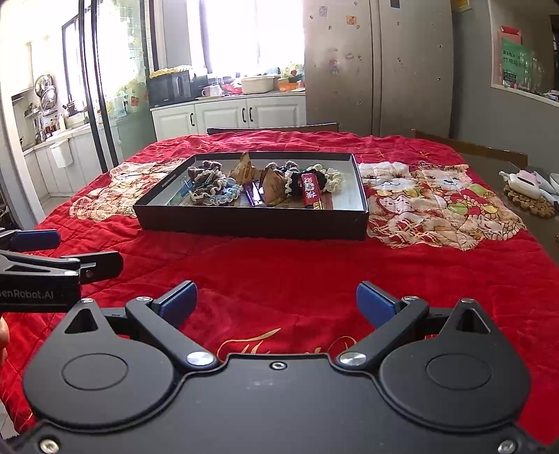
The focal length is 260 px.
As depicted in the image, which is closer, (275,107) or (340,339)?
(340,339)

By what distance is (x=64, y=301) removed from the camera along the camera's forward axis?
3.95 inches

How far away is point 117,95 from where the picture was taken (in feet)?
5.60

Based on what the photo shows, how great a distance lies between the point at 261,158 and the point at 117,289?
34.8 cm

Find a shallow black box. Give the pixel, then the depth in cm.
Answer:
(252, 223), 31.0 cm

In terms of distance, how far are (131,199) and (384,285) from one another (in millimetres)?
451

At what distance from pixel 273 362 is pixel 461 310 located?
6.6 centimetres

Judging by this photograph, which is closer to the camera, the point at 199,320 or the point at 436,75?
the point at 199,320

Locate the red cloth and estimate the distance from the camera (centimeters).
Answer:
(314,272), 26.3 centimeters

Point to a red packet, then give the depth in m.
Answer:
[311,190], 0.360 m

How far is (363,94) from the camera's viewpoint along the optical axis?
4.292 ft

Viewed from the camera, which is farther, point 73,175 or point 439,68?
point 73,175

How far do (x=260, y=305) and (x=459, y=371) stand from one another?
0.20 meters

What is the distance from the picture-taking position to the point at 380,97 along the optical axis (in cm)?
129.6

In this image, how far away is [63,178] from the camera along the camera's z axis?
235.8cm

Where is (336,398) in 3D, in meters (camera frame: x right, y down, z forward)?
(0.012, 0.037, 0.043)

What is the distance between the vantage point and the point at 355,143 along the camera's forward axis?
63.7 centimetres

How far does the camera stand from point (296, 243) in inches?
12.01

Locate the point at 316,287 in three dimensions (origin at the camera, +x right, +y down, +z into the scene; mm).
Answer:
(38, 65, 244)

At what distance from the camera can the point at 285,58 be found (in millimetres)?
1956

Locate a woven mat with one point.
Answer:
(527, 200)
